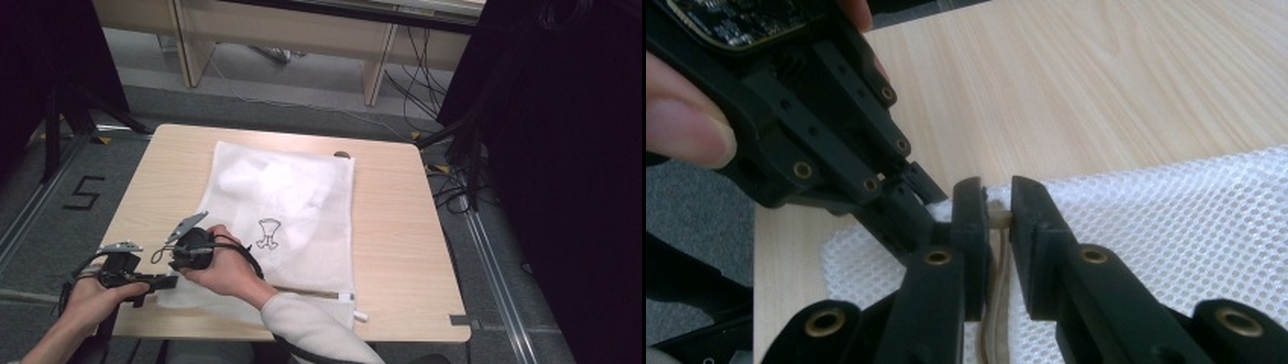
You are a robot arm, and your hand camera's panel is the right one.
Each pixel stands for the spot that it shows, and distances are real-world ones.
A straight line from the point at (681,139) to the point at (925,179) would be 81 millimeters long.
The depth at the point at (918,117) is 202 millimeters.
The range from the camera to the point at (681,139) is 80 millimeters.
